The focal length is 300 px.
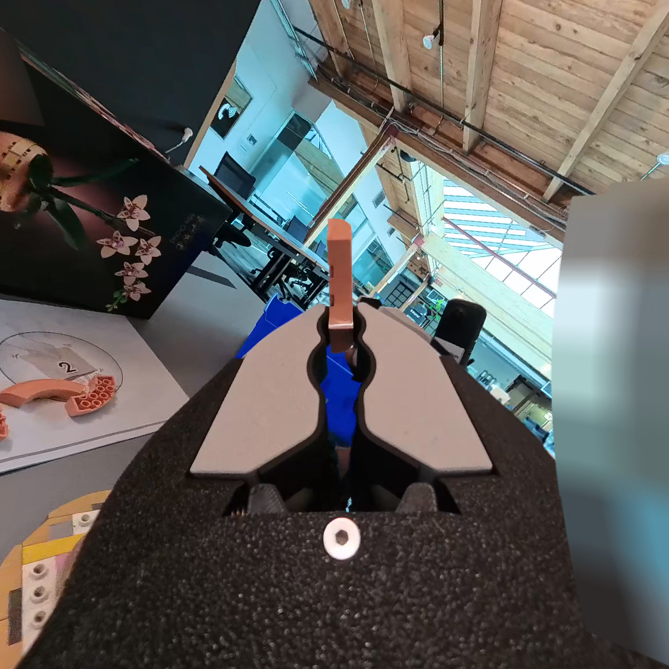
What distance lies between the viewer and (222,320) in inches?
23.34

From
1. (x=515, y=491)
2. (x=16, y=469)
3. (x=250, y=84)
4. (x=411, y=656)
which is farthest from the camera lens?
(x=250, y=84)

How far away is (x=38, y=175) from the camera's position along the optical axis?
248mm

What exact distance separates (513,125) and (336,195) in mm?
2493

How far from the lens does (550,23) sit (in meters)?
2.335

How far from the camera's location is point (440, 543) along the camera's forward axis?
49mm

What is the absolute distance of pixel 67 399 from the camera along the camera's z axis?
0.826 feet

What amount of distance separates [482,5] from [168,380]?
144.80 inches

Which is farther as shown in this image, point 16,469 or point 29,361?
point 29,361

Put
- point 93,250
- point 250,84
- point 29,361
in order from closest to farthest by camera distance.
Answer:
point 29,361 → point 93,250 → point 250,84

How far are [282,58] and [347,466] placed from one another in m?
6.217

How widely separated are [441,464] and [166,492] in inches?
2.22

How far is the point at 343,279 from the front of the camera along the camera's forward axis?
12.0 centimetres

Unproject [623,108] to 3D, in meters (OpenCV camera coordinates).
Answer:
(2.434, -1.901, 2.444)

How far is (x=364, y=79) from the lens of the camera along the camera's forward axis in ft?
15.281

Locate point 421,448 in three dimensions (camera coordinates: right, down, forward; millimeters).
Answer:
(20, 25, 68)

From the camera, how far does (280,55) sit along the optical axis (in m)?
4.567

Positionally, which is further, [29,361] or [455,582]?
[29,361]

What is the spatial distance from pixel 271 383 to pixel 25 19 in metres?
0.425

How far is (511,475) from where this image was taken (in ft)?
0.203

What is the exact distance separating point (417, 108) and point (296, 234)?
103.73 inches

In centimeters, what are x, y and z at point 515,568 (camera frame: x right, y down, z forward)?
(2.7, 3.5, 4.6)

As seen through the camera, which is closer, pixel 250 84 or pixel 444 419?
pixel 444 419
